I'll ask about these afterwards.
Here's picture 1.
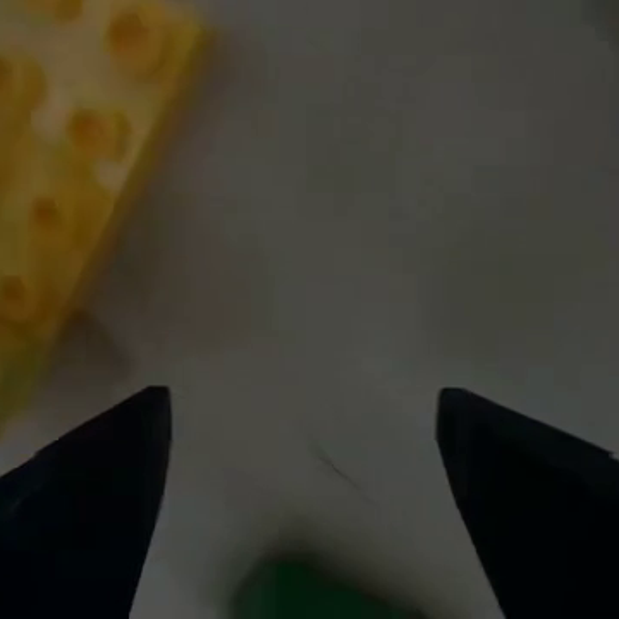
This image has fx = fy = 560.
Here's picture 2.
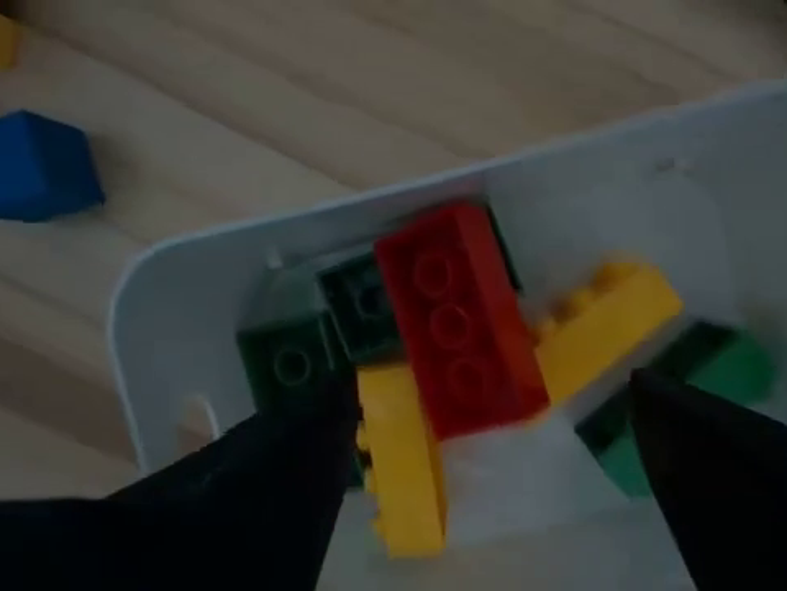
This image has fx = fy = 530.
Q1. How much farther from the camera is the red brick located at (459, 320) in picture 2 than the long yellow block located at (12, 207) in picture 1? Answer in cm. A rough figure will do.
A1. 6 cm

